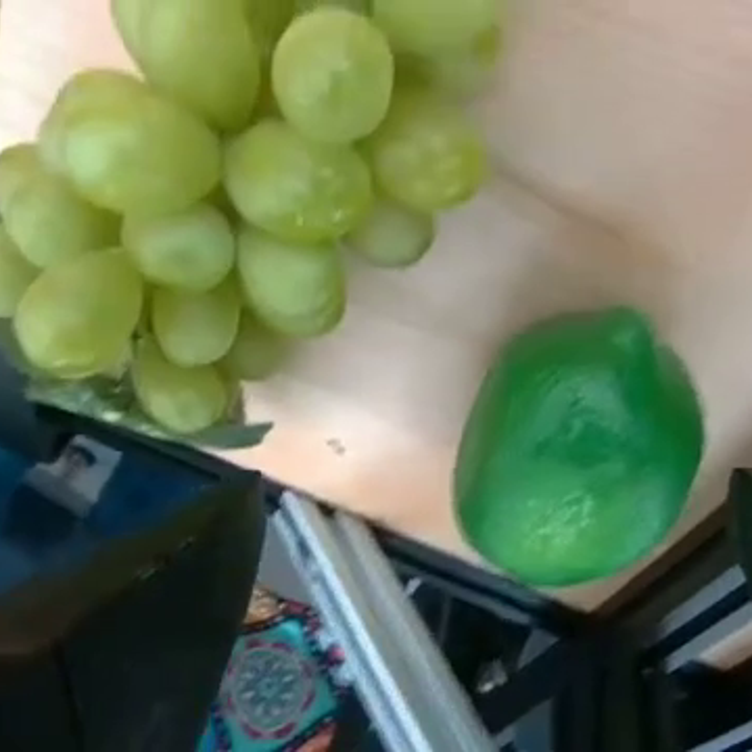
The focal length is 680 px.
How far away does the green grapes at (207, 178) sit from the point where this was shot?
Approximately 10.3 centimeters.

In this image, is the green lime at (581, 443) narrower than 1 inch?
No

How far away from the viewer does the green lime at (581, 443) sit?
Depth: 13.0 centimeters.

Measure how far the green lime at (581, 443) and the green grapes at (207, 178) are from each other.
It comes to 8.1 centimeters.

